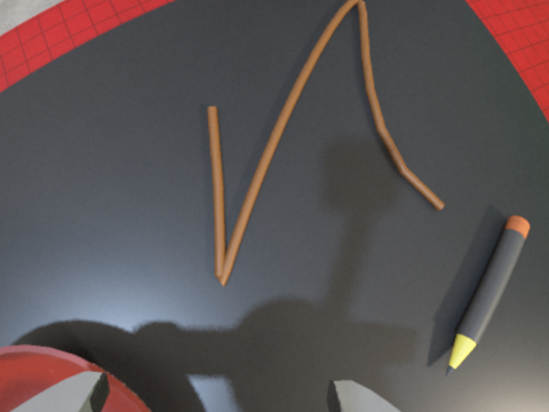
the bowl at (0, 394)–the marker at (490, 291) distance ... 11 inches
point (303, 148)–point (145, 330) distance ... 5 inches
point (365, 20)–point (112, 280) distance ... 9 inches
